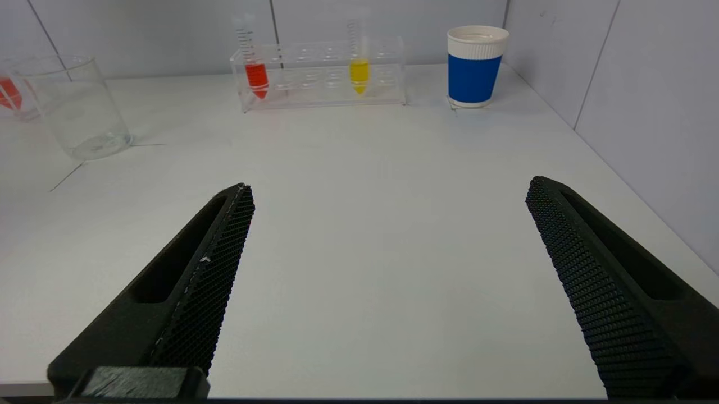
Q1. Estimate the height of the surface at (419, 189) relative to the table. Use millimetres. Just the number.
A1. 0

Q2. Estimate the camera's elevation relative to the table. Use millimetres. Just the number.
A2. 215

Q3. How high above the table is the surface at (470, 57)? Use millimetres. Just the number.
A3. 71

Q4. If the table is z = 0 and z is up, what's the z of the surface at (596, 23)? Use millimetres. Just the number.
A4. 113

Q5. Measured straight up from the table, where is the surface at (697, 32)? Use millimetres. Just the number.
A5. 134

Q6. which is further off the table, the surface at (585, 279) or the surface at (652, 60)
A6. surface at (585, 279)

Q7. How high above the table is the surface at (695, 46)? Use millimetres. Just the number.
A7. 125

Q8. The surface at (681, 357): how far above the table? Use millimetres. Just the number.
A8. 152

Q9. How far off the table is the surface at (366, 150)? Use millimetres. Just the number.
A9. 0

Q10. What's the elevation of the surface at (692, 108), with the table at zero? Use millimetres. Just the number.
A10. 87

